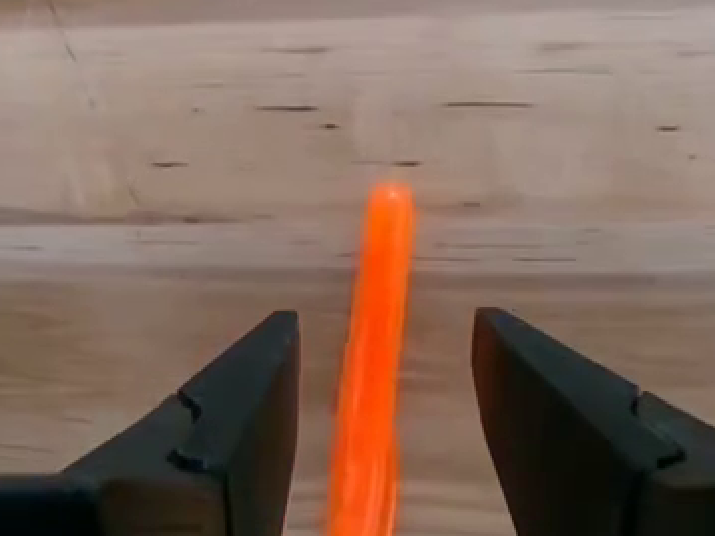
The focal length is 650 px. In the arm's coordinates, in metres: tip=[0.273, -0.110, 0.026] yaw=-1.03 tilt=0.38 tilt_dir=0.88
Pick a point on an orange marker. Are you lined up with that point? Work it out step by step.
Orange marker: pixel (372, 374)
Spot straight below the gripper: (401, 308)
Gap right in the picture ≈ -0.006 m
Gap up in the picture ≈ -0.014 m
Picture right, in the arm's axes = (cos(yaw), sin(yaw)) = (cos(-1.03), sin(-1.03)) = (0.515, -0.857)
Picture up, in the arm's axes = (-sin(yaw), cos(yaw)) = (0.857, 0.515)
Move = gap right · picture right + gap up · picture up = -0.006 · (0.515, -0.857) + (-0.014) · (0.857, 0.515) = (-0.015, -0.002) m
Goal = tip + move = (0.273, -0.110) + (-0.015, -0.002) = (0.258, -0.112) m
Distance to move = √((-0.015)² + (-0.002)²) = 0.015 m
Lined up (within 0.02 m)? 0.015 < 0.02, so yes
